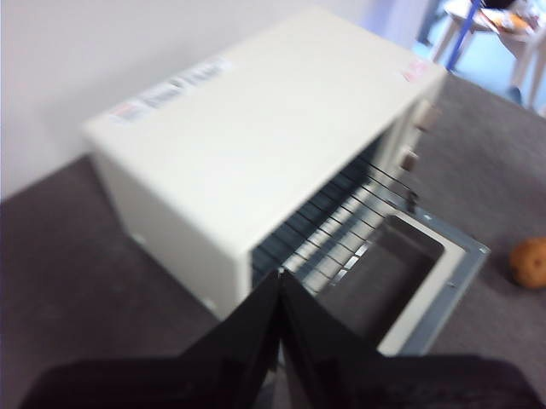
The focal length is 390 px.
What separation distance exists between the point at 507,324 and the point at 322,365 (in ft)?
1.710

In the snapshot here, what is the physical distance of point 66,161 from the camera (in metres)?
0.598

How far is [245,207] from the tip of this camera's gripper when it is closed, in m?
0.200

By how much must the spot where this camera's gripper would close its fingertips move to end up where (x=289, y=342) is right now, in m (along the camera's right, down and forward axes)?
(0.002, 0.007, -0.021)

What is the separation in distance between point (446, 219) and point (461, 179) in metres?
0.097

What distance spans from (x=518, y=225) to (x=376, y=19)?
0.802 m

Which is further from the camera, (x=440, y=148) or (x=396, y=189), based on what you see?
(x=440, y=148)

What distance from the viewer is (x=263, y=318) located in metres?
0.095

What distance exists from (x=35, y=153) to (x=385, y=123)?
1.565ft

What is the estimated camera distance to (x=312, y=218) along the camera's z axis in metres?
0.532

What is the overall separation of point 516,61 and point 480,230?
1409 mm

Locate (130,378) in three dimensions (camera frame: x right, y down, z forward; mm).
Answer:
(-21, 24, 54)

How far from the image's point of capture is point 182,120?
1.242 ft

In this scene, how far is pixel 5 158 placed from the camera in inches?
20.40

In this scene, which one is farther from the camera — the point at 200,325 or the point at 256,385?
the point at 200,325

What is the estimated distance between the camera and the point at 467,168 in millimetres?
658

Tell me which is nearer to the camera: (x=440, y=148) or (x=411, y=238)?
(x=411, y=238)

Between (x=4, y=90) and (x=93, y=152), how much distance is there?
7.70 inches

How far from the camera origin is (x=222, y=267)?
32.7 centimetres

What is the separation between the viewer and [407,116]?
45.8cm

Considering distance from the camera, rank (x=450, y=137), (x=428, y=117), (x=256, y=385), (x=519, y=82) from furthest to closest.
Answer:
(x=519, y=82) > (x=450, y=137) > (x=428, y=117) > (x=256, y=385)

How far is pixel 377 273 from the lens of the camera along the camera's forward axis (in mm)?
522

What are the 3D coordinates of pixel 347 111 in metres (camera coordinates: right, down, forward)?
(0.071, -0.098, 0.405)

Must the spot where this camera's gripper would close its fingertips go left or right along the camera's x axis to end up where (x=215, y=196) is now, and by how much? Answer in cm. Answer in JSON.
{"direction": "left", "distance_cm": 5.5}

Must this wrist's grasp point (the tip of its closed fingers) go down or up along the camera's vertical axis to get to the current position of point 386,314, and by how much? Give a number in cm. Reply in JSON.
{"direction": "down", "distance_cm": 10.8}

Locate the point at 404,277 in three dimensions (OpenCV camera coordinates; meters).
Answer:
(0.168, 0.097, 0.520)

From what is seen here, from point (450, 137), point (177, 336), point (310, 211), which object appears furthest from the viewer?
point (450, 137)
